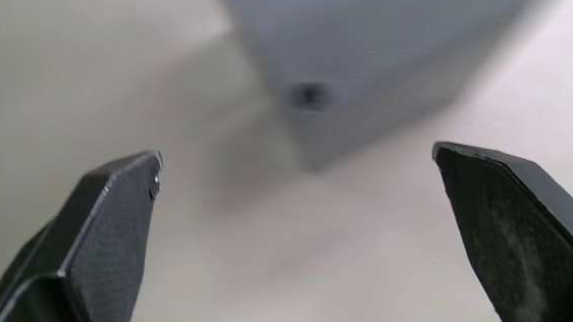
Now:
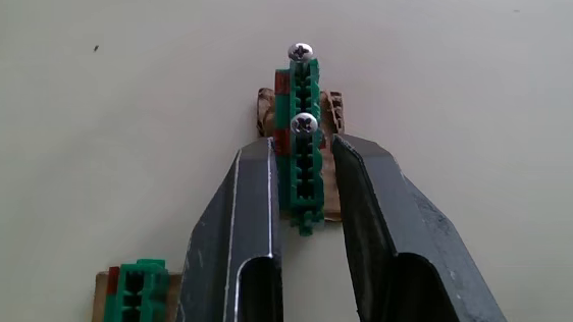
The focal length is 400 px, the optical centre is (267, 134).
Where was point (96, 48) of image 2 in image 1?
out of view
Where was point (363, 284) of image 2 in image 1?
on the gripper
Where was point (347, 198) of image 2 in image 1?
on the gripper
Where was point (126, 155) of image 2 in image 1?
out of view
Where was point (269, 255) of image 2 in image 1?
on the gripper
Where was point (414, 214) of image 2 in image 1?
on the gripper
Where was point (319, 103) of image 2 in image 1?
out of view
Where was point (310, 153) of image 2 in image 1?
moved
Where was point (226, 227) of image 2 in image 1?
on the gripper
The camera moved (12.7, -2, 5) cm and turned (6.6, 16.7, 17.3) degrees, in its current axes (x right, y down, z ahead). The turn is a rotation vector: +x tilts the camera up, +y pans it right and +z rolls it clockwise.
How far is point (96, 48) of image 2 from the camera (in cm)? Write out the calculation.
Match in image 1: out of view, so can't triangulate
Estimated depth ≈ 12.8 cm
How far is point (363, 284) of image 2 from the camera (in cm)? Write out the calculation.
Match in image 1: it moves with the camera, so can't triangulate
Estimated depth ≈ 7.2 cm
